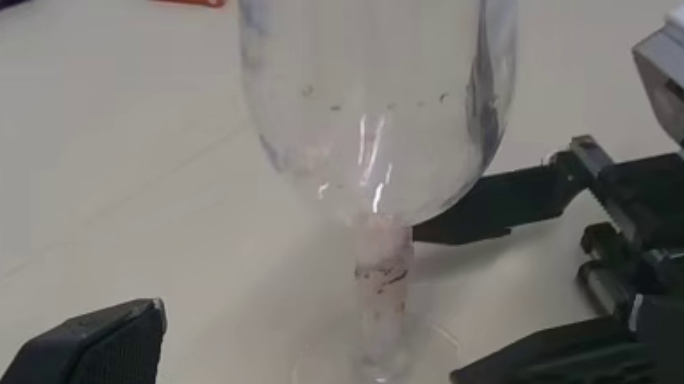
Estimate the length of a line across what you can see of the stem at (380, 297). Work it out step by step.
Actual size ~ 1.6 cm
Edge pixels: (358, 297), (406, 297)
Size in pixels = 406 - 358 = 48 px
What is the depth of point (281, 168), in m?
0.186
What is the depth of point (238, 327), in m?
0.281
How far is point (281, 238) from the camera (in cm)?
32.0
